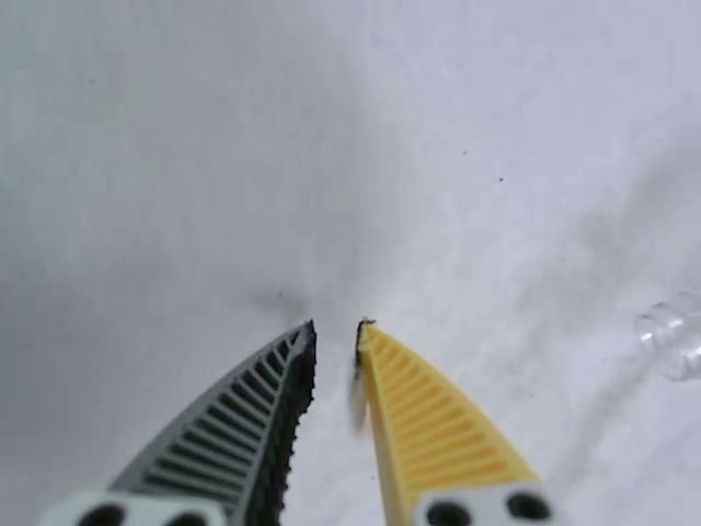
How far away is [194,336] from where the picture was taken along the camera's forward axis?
13.7cm

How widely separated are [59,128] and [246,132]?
0.05 m

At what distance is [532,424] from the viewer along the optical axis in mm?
144

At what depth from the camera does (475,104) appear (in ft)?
0.45

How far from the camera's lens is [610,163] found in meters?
0.14

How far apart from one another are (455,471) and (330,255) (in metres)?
0.07

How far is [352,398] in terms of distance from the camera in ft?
0.46

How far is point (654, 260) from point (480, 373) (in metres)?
0.06

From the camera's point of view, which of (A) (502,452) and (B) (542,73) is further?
(B) (542,73)

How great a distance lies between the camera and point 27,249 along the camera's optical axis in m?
0.13

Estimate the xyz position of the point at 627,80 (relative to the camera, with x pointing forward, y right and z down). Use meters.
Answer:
(0.139, 0.077, -0.052)

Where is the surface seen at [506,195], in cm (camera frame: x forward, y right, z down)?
(14.0, 4.4, -1.9)

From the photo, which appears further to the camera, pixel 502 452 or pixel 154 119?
pixel 154 119

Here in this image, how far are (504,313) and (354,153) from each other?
0.06 metres

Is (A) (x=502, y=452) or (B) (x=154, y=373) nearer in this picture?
(A) (x=502, y=452)

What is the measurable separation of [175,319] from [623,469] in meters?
0.14

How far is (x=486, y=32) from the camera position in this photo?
13.6 centimetres

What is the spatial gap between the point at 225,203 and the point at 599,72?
0.361 ft

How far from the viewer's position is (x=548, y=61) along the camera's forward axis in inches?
5.41

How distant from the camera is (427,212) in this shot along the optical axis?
0.14 metres

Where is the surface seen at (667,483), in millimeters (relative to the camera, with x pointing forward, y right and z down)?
(148, 95, 66)
